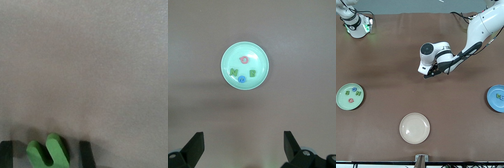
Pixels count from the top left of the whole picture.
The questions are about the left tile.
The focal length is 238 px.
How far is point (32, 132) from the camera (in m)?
0.16
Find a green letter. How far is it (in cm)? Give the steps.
Position in the image: (58, 154)
Edges: (30, 162), (68, 148)
Size in the image = √((68 - 30)² + (162 - 148)²) = 40 px
True size ≈ 2.5 cm
Distance = focal length · true size / size in the image = 238 · 2.5 / 40 = 14.9 cm
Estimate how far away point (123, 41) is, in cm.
13.9
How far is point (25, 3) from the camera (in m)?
0.14
